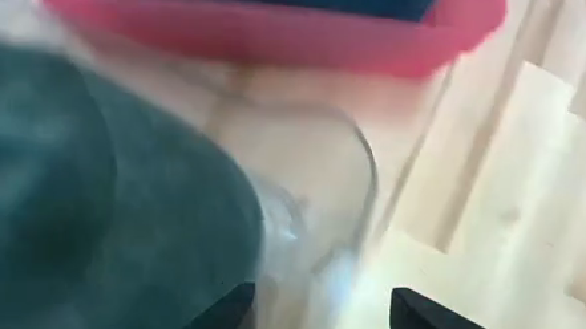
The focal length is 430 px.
The distance from the gripper fingertips to the dark hat located at (23, 239) is what?
a) 81 mm
b) 123 mm
c) 188 mm
-> b) 123 mm
